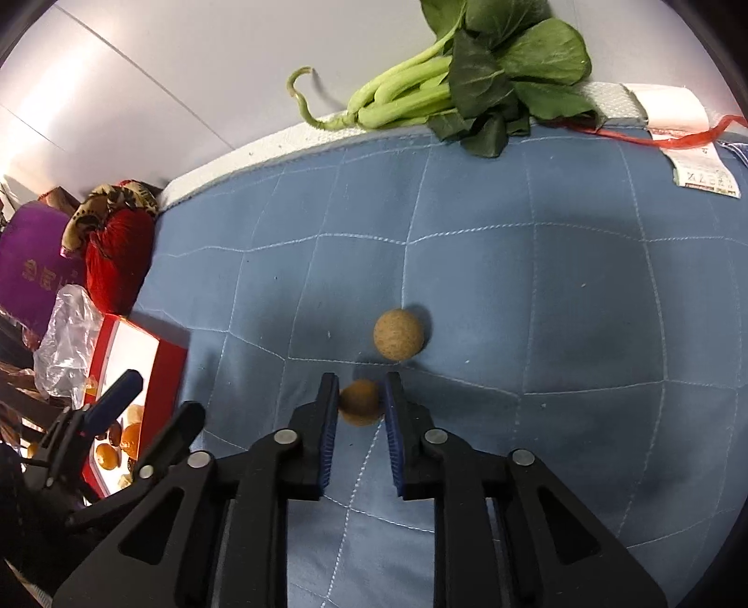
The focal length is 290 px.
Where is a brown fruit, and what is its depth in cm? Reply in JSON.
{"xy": [359, 408], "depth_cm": 11.6}
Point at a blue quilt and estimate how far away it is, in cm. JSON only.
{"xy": [514, 262], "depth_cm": 11.8}
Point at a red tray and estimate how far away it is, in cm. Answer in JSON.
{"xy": [159, 370], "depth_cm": 19.7}
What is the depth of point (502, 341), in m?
0.111
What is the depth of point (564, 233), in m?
0.107
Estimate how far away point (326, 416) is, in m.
0.092
